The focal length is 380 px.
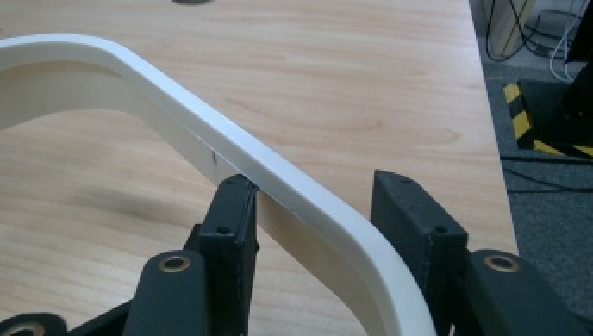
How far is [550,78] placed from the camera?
1317 mm

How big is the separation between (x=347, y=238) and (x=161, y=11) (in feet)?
1.085

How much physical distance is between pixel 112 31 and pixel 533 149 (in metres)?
1.167

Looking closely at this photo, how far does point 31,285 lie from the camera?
5.91 inches

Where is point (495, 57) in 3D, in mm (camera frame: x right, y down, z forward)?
(730, -405, 1406)

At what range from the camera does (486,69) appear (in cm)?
135.9

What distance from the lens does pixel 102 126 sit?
0.726 ft

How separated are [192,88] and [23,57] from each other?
0.136m

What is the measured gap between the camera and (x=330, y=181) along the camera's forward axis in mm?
191

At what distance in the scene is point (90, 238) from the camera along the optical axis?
6.54 inches

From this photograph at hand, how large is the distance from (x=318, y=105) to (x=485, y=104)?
0.339 ft

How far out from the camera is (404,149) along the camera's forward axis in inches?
8.20

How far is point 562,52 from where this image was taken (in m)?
1.431

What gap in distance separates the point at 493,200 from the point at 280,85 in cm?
14.4

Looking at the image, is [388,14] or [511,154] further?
[511,154]

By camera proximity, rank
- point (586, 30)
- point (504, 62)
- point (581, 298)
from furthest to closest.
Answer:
point (504, 62), point (586, 30), point (581, 298)

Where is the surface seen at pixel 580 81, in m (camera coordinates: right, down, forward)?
(0.814, -0.247, 1.107)

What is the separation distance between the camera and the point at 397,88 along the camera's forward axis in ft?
0.813

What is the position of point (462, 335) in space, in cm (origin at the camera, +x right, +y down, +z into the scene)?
(3.1, 3.1, 6.9)

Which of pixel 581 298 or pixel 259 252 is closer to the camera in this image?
pixel 259 252

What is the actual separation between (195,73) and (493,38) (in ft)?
4.876

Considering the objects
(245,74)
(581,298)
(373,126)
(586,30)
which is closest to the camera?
(373,126)

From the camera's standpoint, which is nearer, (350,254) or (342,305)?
(350,254)
